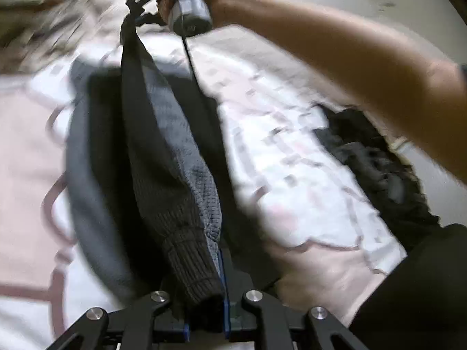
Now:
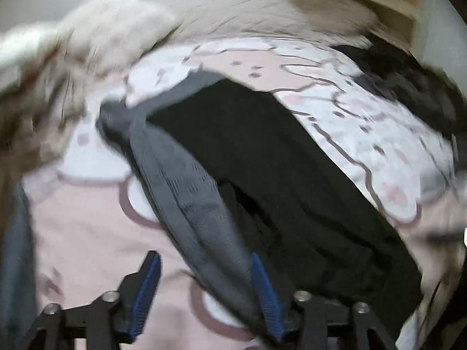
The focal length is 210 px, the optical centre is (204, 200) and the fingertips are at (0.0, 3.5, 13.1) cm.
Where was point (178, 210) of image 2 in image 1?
[82, 142]
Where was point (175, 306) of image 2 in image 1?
[32, 192]
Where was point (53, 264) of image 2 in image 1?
out of view
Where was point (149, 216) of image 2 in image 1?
[61, 136]
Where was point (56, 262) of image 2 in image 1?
out of view
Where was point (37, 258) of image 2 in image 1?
out of view
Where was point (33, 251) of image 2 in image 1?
out of view
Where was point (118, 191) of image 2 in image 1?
[51, 113]
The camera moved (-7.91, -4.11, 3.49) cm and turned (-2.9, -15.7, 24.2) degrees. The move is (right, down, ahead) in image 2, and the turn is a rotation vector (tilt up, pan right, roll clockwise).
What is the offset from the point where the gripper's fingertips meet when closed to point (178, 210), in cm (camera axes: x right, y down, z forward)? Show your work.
In image 1: (82, 142)
Lens distortion: too large to triangulate
Depth ≈ 18.3 cm
Right of the camera = (x − centre x) × depth / focal length = (178 − 204) × 18.3 / 210 = -2.3 cm
Down from the camera = (y − centre y) × depth / focal length = (210 − 200) × 18.3 / 210 = 0.9 cm
Offset = (right, down, depth) − fingertips = (-2.3, 0.9, 18.3) − (0.0, 3.5, 13.1) = (-2.3, -2.6, 5.2) cm
Would closing now pinch that exact spot? no
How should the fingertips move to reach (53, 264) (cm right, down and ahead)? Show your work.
In image 1: out of view, so can't triangulate
Depth ≈ 17.2 cm
Right of the camera ≈ -16.0 cm
Down from the camera ≈ 6.8 cm
Offset = (right, down, depth) − fingertips = (-16.0, 6.8, 17.2) − (0.0, 3.5, 13.1) = (-16.0, 3.3, 4.1) cm
Would closing now pinch that exact spot? no
